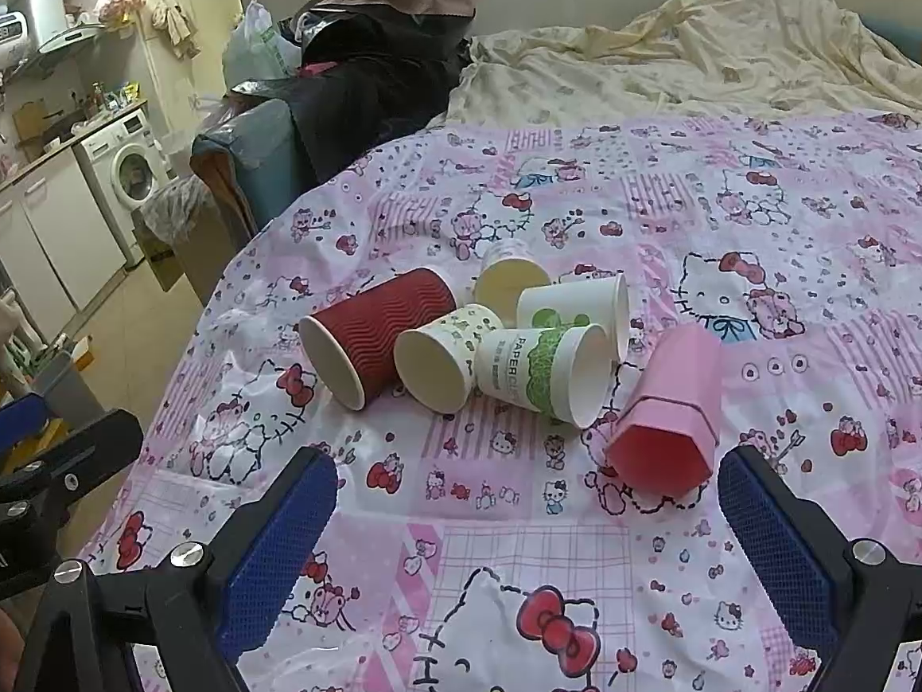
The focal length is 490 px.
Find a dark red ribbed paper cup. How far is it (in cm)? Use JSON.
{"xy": [349, 340], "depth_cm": 35.0}
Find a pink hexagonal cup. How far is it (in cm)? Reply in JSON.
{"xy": [663, 444], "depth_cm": 26.8}
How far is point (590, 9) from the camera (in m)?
1.405
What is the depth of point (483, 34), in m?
1.474
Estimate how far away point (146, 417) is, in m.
1.136
